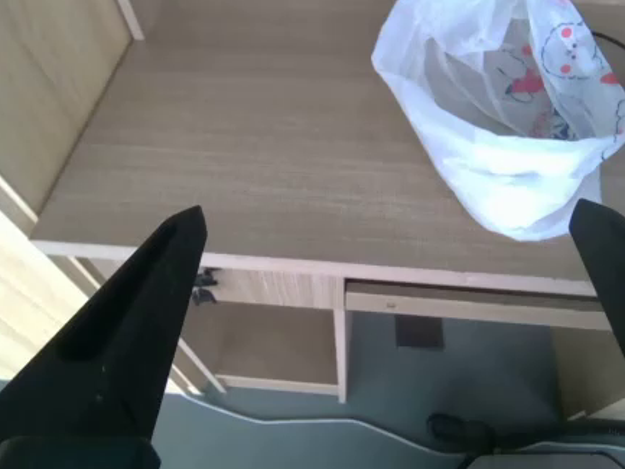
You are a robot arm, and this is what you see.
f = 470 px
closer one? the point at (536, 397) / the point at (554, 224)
the point at (554, 224)
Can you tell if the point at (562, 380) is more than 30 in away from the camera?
yes
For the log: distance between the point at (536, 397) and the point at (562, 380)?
about 2.8 in
